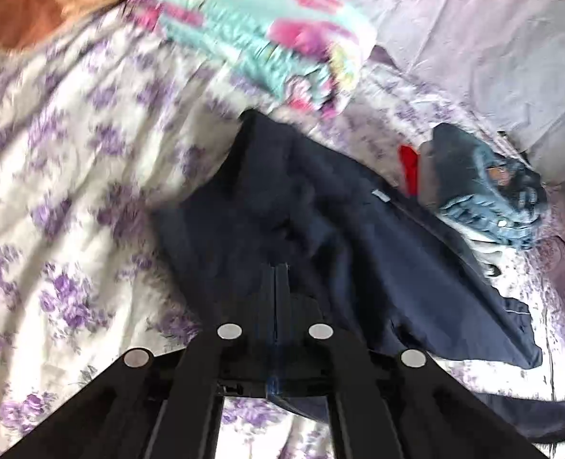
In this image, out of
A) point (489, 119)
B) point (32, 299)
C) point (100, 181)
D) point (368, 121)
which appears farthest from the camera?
point (489, 119)

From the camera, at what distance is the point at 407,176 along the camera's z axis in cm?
49.2

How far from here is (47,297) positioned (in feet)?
0.53

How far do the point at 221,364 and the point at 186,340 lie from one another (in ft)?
0.52

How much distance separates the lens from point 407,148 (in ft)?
1.74

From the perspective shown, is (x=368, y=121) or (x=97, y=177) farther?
(x=368, y=121)

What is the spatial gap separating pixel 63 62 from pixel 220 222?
0.32 meters

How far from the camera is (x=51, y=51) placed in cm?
26.0

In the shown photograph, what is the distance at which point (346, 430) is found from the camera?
4.8 centimetres

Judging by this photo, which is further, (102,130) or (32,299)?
(102,130)

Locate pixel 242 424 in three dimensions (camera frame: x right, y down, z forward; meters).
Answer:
(-0.028, 0.150, 0.187)

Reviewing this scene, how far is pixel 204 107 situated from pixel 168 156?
3.82 inches

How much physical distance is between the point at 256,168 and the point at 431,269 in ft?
0.89

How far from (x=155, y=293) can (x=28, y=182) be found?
0.16 meters

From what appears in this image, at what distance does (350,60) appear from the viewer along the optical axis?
41.0 cm

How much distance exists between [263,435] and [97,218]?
0.22m

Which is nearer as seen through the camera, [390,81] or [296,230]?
[296,230]

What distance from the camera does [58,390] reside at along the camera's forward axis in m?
0.14

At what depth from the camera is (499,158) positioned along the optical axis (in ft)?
1.29

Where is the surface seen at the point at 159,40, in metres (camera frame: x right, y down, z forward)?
(-0.200, -0.304, 0.375)

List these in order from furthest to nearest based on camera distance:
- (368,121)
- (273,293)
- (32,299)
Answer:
(368,121) > (32,299) > (273,293)

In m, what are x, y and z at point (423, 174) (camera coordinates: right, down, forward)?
(0.237, -0.087, 0.445)

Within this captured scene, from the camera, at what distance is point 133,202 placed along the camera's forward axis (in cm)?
24.2
